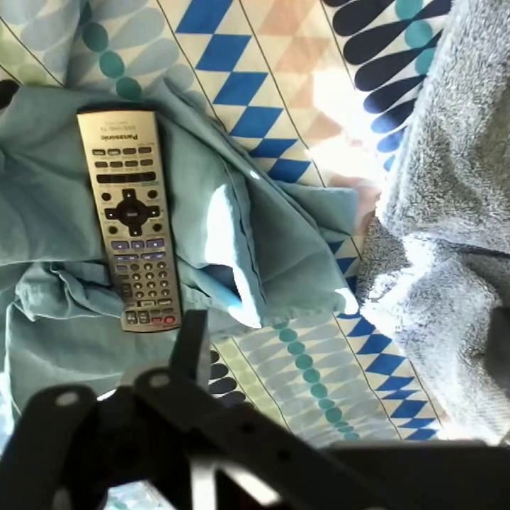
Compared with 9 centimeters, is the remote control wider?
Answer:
no
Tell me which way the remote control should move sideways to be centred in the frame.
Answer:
right
